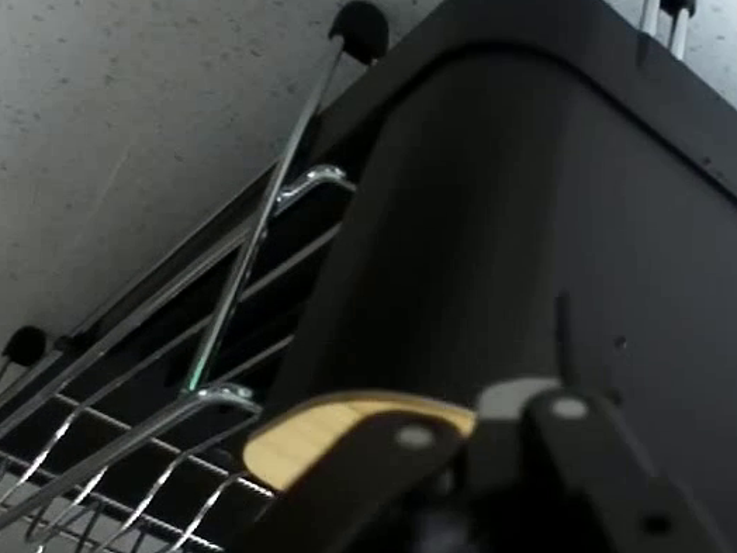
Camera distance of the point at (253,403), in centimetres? 25.3 centimetres
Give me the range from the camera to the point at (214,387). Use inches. 10.1 inches
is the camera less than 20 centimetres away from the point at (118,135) Nope
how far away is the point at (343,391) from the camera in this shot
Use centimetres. 19.4 centimetres
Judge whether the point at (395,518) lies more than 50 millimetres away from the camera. Yep
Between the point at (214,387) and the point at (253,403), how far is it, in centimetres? 1.1 centimetres
